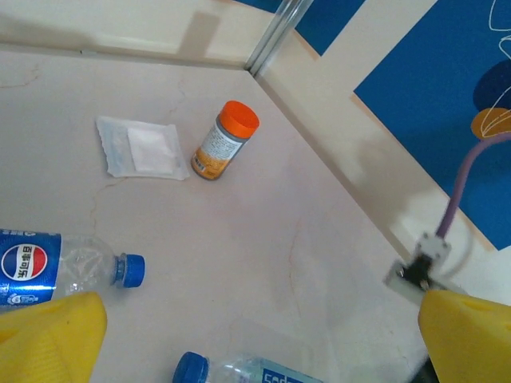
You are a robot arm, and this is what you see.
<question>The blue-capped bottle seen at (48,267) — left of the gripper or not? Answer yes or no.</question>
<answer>yes</answer>
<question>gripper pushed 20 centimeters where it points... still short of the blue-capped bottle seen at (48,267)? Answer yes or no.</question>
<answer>no</answer>
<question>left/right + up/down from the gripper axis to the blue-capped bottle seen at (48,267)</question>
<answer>left: 15.5 centimeters / down: 7.8 centimeters</answer>
